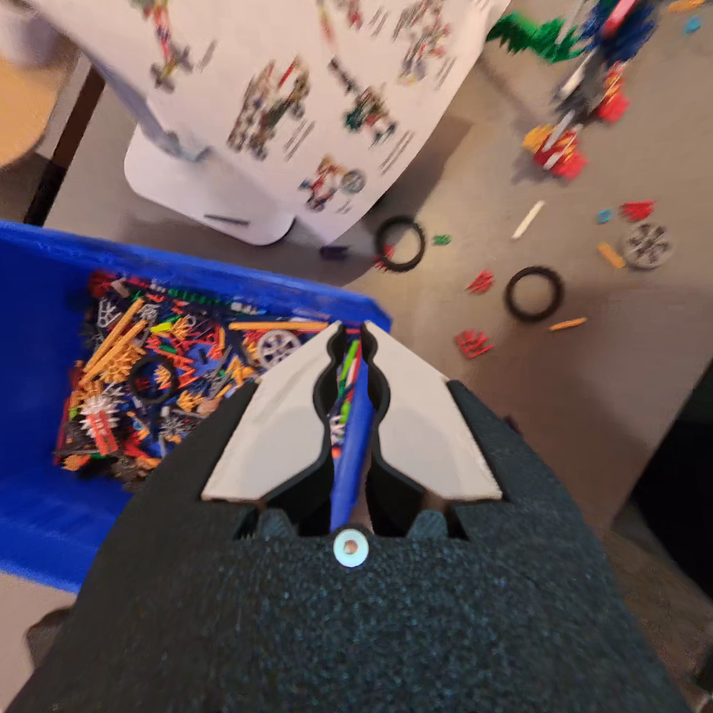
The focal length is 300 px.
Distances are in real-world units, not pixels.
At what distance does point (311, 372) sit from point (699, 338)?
325 mm

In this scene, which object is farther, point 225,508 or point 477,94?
point 477,94

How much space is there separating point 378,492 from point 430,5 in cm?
22.8

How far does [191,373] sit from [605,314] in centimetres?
35.9

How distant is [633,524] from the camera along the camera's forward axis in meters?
0.403

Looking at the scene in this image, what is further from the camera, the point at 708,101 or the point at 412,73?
the point at 708,101

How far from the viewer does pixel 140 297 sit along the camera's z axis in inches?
10.65

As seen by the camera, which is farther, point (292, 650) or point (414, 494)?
point (414, 494)

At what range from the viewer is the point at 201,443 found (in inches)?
2.94

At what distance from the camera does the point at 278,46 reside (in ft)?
0.417

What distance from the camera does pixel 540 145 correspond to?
0.782 feet

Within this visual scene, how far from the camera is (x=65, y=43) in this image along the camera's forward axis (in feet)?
0.376

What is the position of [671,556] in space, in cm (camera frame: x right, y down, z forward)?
(36.2, 22.9, 34.4)

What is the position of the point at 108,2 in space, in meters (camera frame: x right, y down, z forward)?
(-0.084, -0.120, 0.101)

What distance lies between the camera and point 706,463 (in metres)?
0.274

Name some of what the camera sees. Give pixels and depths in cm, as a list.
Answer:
- table [578,386]: 25.1 cm

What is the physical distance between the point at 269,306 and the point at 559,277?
0.237m

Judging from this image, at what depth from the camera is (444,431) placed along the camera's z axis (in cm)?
7.8
